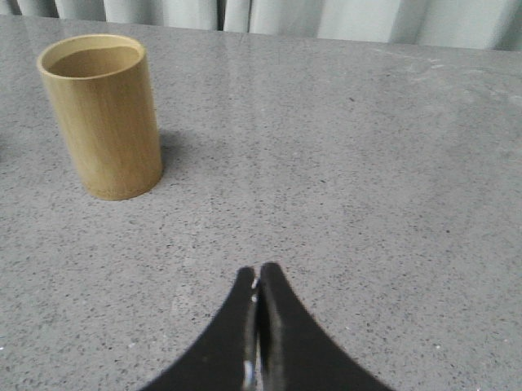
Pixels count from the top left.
How long is it, the bamboo cup at <87, 107>? Round it.
Answer: 14 centimetres
3.8 centimetres wide hole, the bamboo cup at <87, 107> pass or not
Answer: no
